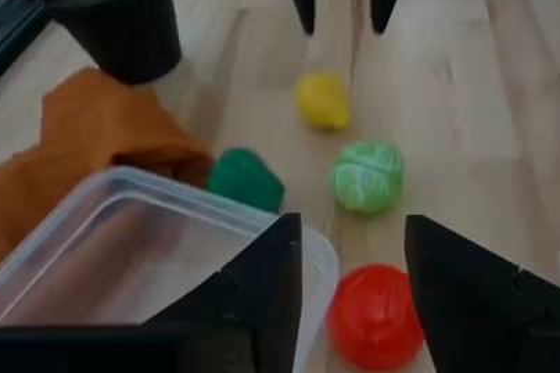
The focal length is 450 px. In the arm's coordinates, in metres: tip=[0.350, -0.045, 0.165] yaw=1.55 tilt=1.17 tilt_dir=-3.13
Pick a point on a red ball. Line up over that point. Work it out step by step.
Red ball: at (374, 315)
Going straight down, the gripper lands: below the image
Gap right in the image ≈ 0.010 m
Gap up in the image ≈ 0.046 m
Image right, in the arm's axes = (cos(yaw), sin(yaw)) = (cos(1.55), sin(1.55)) = (0.021, 1.000)
Image up, in the arm's axes = (-sin(yaw), cos(yaw)) = (-1.000, 0.021)
Move = gap right × image right + gap up × image up = 0.010 × (0.021, 1.000) + 0.046 × (-1.000, 0.021) = (-0.046, 0.011) m
New position = tip + move = (0.350, -0.045) + (-0.046, 0.011) = (0.304, -0.034) m
Length of the move = √((-0.046)² + 0.011²) = 0.047 m
Lined up before moving (within 0.02 m)? 0.047 ≥ 0.02, so no
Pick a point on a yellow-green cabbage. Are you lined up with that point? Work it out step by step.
Yellow-green cabbage: at (368, 175)
Going straight down, the gripper lands: below the image
Gap right in the image ≈ 0.014 m
Gap up in the image ≈ 0.139 m
Image right, in the arm's axes = (cos(yaw), sin(yaw)) = (cos(1.55), sin(1.55)) = (0.021, 1.000)
Image up, in the arm's axes = (-sin(yaw), cos(yaw)) = (-1.000, 0.021)
Move = gap right × image right + gap up × image up = 0.014 × (0.021, 1.000) + 0.139 × (-1.000, 0.021) = (-0.139, 0.017) m
New position = tip + move = (0.350, -0.045) + (-0.139, 0.017) = (0.211, -0.028) m
Length of the move = √((-0.139)² + 0.017²) = 0.140 m
Lined up (within 0.02 m)? 0.140 ≥ 0.02, so no
